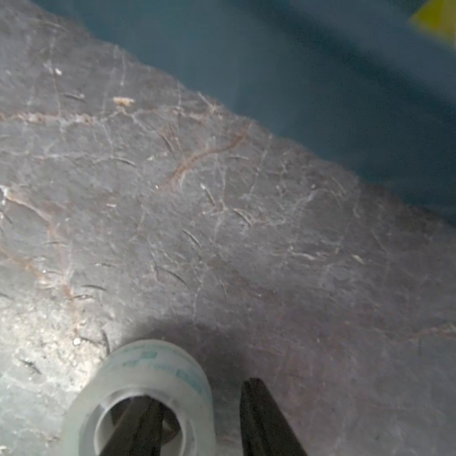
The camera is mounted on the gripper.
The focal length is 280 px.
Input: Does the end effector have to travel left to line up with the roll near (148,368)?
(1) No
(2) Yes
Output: (2)
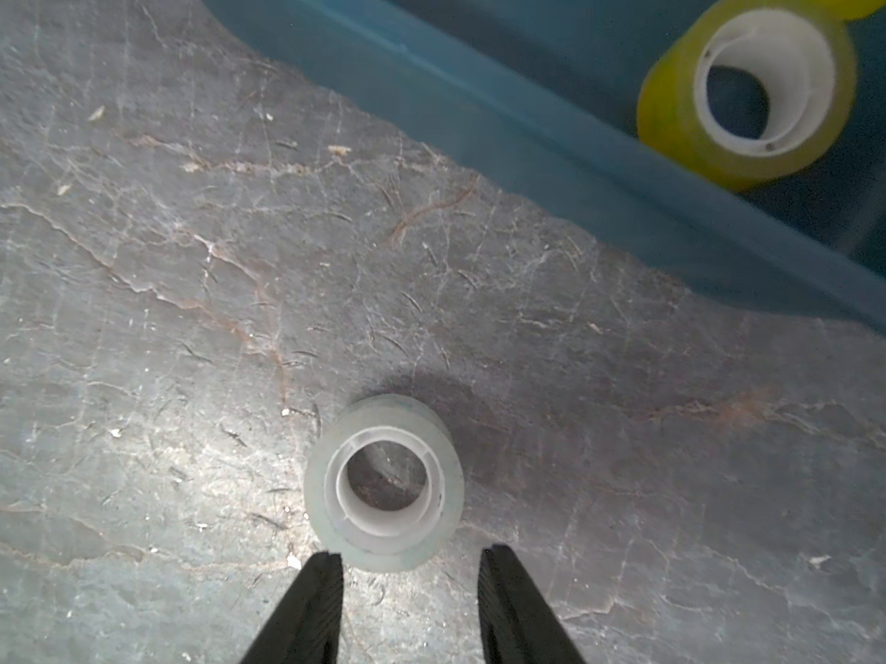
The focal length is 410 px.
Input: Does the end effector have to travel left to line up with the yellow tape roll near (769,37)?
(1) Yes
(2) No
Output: (2)
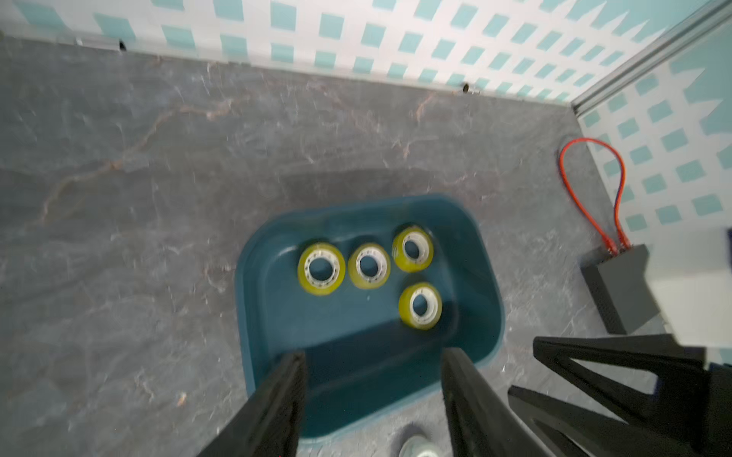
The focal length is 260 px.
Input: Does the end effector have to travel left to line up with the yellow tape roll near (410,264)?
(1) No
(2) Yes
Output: (1)
